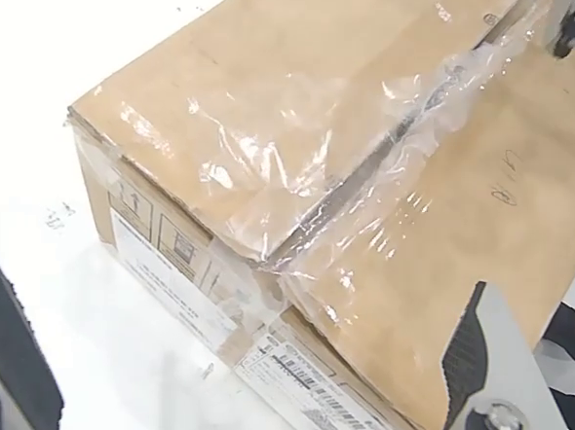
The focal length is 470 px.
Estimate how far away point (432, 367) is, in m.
0.20
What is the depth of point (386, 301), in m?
0.21
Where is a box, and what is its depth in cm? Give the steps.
Position in the image: (360, 139)
Edges: (218, 6), (547, 318)
Span in pixels = sqrt((547 - 218)^2 + (318 - 6)^2) = 453 px
Physical span: about 23.8 cm
Depth = focal length * physical span / span in pixels = 470 * 23.8 / 453 = 24.7 cm
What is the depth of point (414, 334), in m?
0.21
